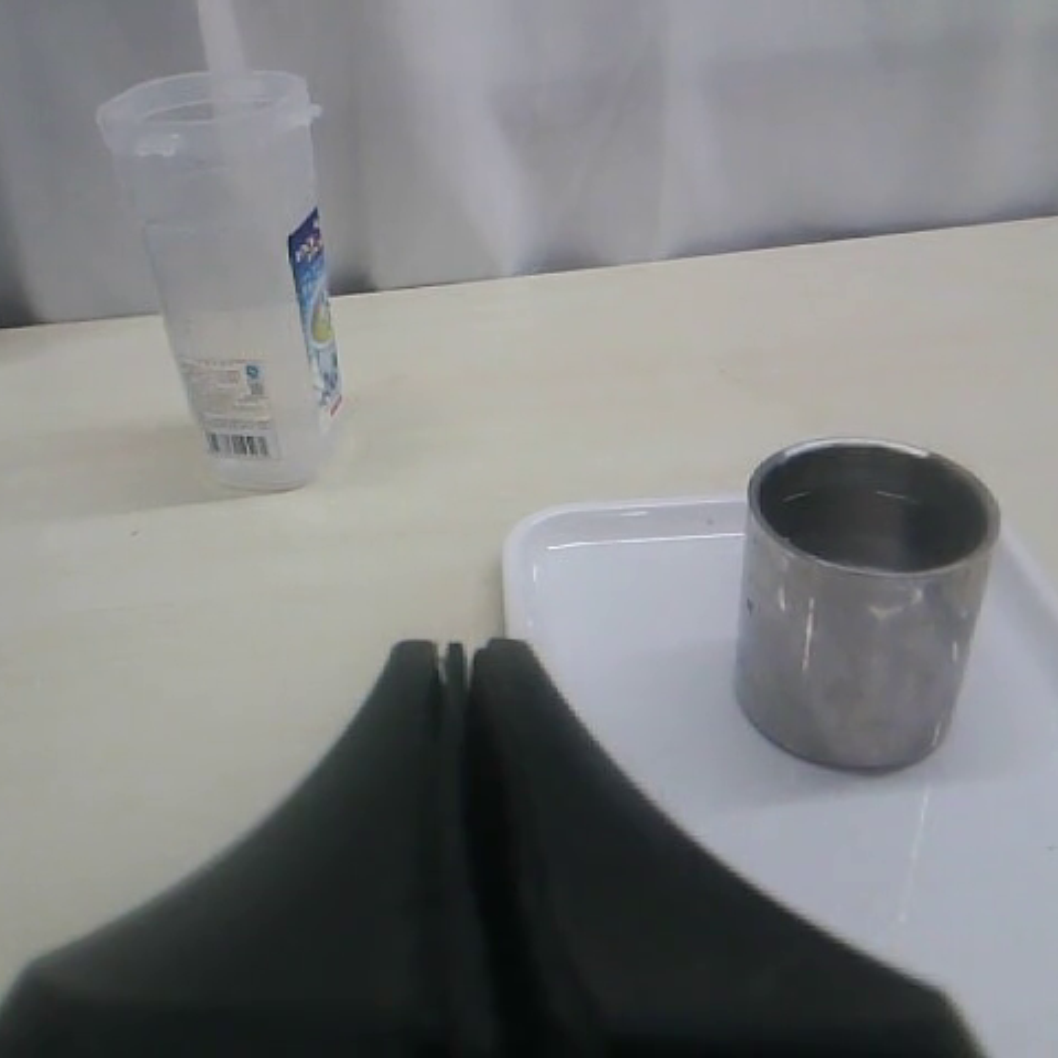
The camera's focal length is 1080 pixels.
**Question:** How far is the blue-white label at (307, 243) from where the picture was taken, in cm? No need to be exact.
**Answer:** 45 centimeters

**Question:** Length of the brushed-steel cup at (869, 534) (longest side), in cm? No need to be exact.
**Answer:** 10 centimeters

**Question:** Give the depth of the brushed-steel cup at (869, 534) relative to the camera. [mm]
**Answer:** 354 millimeters

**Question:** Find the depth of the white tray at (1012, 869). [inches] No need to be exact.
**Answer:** 12 inches

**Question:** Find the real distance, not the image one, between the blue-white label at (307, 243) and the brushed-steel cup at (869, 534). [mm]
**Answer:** 250 millimeters

